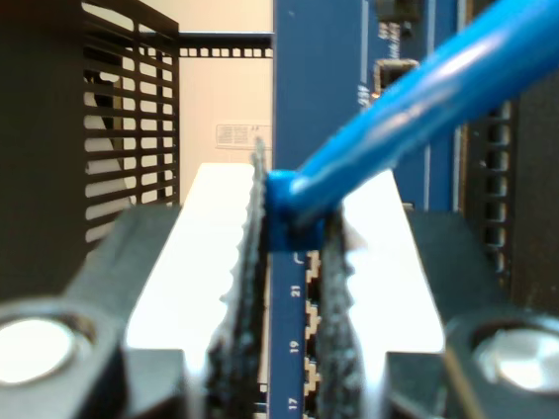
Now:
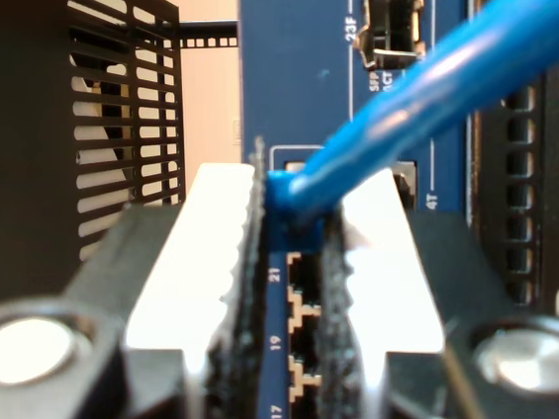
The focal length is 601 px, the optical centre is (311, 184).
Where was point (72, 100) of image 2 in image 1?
[84, 113]
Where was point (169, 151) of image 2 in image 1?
[166, 161]
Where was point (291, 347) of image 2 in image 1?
[306, 350]
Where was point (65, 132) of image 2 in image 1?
[76, 143]
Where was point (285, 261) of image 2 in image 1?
[304, 279]
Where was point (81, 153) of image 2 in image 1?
[90, 164]
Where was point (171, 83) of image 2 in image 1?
[170, 96]
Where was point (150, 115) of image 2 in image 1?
[151, 126]
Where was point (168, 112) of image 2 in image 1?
[166, 123]
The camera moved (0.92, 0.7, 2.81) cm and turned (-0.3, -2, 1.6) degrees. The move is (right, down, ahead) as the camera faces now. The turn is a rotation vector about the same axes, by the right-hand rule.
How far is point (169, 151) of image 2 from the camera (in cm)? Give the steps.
Match in image 1: (166, 161)
Lens distortion: small
Corrected for the turn = (166, 161) rotated by (0.3, 2, -1.6) degrees = (187, 162)
Disparity in x = 187 - 169 = 18 px
Pixels from centre = 187 - 311 = -124 px
Depth = (focal length * move right - pixels from centre * move ahead) / disparity = (601 * 0.92 - (-124) * 2.81) / 18 = (552.92 - (-348.44)) / 18 = 901.36 / 18 = 50.1 cm
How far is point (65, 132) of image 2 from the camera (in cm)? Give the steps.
Match in image 1: (76, 143)
Lens distortion: small
Corrected for the turn = (76, 143) rotated by (0.3, 2, -1.6) degrees = (99, 147)
Disparity in x = 99 - 65 = 34 px
Pixels from centre = 99 - 311 = -212 px
Depth = (focal length * move right - pixels from centre * move ahead) / disparity = (601 * 0.92 - (-212) * 2.81) / 34 = (552.92 - (-595.72)) / 34 = 1148.64 / 34 = 33.8 cm
